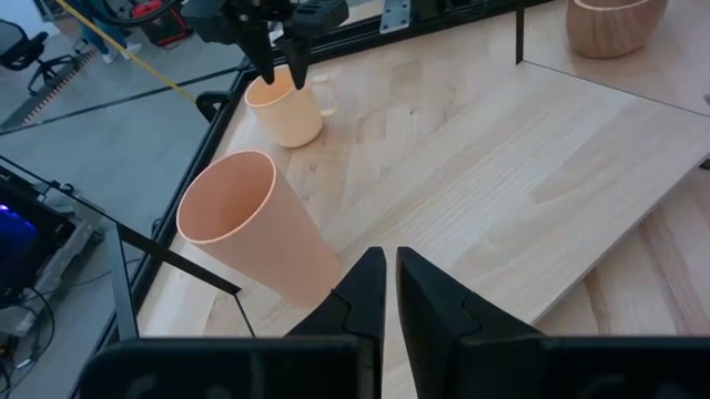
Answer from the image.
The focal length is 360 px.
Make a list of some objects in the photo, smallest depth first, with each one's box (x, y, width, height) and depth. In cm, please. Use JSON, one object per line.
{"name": "pink cup", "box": [176, 151, 163, 155], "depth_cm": 28.1}
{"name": "wooden bowl", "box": [566, 0, 102, 59], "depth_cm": 39.5}
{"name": "black monitor", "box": [0, 168, 74, 140], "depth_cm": 187.2}
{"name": "red and black case", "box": [132, 0, 61, 47], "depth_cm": 369.0}

